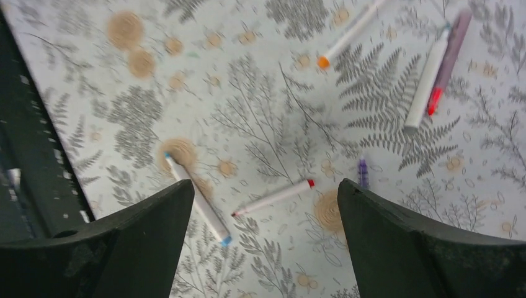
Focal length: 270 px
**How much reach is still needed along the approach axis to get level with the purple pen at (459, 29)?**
6.6 inches

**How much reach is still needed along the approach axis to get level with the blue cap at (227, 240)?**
0.9 inches

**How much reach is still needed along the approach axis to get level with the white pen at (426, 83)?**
5.1 inches

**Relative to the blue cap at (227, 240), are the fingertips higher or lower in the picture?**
Higher

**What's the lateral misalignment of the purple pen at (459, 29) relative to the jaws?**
7.2 inches right

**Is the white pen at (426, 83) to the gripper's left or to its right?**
Right

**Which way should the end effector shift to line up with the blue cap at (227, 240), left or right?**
Left

